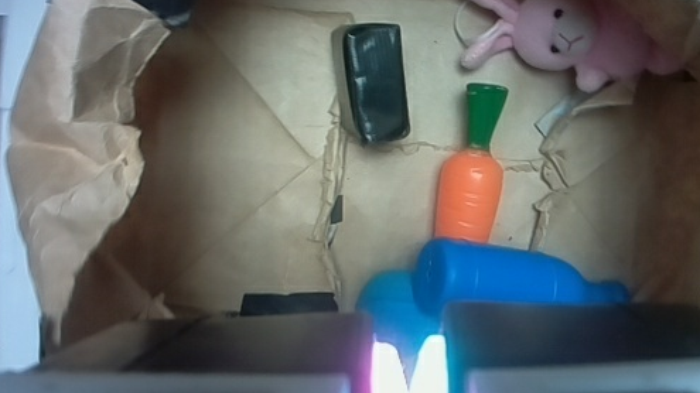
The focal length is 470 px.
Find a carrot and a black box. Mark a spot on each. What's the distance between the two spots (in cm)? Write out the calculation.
Carrot: at (464, 187), depth ≈ 22.3 cm
Black box: at (375, 84), depth ≈ 20.9 cm
Offset across the image ≈ 6.3 cm
Depth offset = 22.3 − 20.9 = 1.4 cm
Distance = √(offset across the image² + depth offset²) = √(6.3² + 1.4²) = 6.5 cm
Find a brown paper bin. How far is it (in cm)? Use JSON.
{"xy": [74, 89], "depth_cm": 12.2}
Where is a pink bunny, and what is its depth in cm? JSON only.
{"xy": [563, 30], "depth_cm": 21.3}
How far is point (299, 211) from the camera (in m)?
0.235
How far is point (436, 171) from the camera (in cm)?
24.0
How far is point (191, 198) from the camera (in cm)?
23.0
